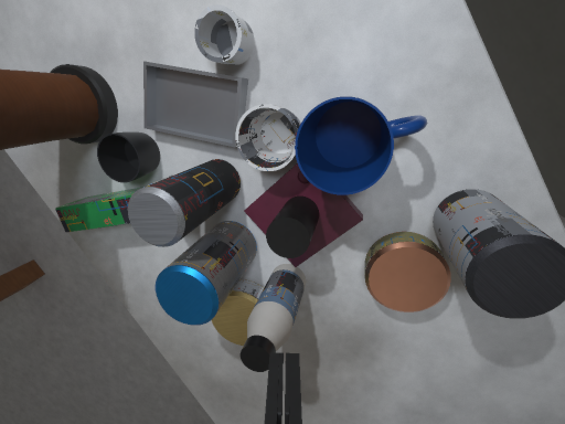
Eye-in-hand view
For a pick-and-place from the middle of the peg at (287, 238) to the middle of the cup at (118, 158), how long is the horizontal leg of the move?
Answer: about 21.4 cm
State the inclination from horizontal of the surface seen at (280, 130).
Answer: about 0°
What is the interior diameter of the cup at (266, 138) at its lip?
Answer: about 5.5 cm
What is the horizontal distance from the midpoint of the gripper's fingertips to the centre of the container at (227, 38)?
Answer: about 19.9 cm
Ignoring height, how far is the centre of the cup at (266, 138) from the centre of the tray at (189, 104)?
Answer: about 10.0 cm
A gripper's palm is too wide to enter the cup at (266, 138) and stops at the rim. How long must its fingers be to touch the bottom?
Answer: about 5.3 cm
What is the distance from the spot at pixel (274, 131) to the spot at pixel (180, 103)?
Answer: about 11.4 cm
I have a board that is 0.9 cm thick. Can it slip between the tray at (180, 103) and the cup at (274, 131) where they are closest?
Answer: yes
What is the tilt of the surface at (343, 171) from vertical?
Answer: about 4°
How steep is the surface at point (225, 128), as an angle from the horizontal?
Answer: about 0°
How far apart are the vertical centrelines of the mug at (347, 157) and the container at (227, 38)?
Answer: about 15.2 cm
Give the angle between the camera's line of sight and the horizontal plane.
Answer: about 66°
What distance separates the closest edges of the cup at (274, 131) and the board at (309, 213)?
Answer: about 0.9 cm
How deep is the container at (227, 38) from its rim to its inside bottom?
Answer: about 3.6 cm
